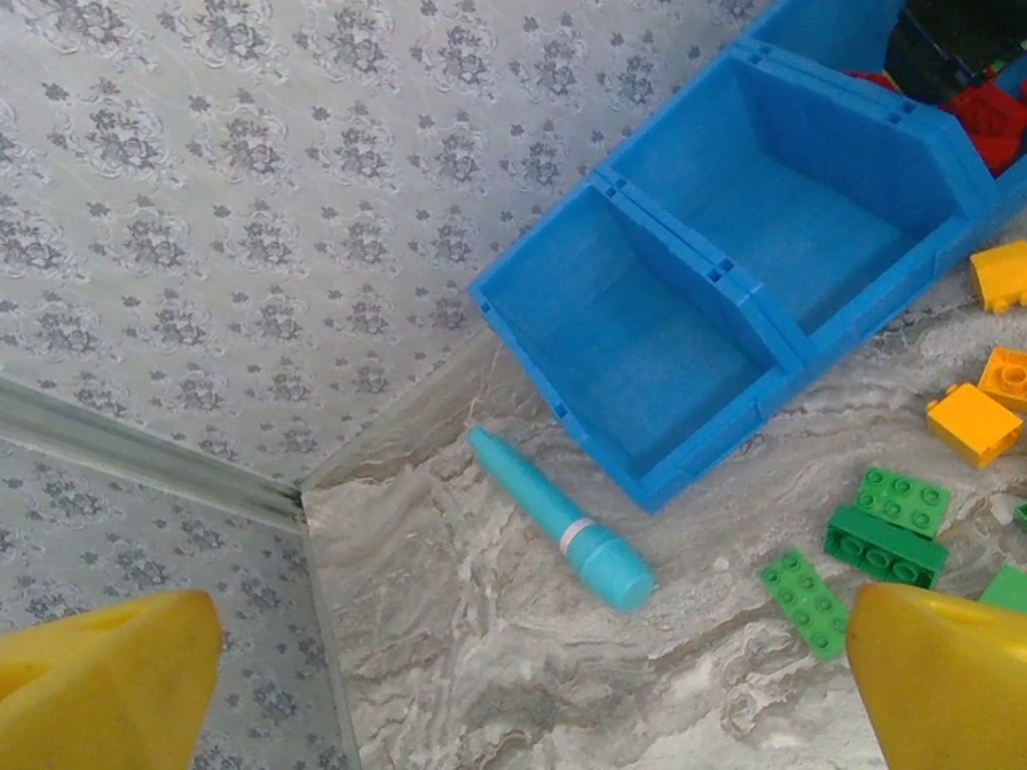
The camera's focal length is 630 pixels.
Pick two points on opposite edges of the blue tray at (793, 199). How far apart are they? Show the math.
Physical span ~ 31.3 cm
Edge pixels: (550, 406), (907, 99)
Apparent span = sqrt((907 - 550)**2 + (406 - 99)**2) = 471 px
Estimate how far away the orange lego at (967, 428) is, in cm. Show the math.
Physical span ~ 3.7 cm
Edge pixels: (953, 448), (991, 398)
Apparent span = sqrt((991 - 953)**2 + (448 - 398)**2) = 63 px
Distance = focal length * physical span / apparent span = 630 * 3.7 / 63 = 37.0 cm
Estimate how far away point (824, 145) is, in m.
0.492
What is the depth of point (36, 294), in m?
0.505
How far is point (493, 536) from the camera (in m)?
0.572
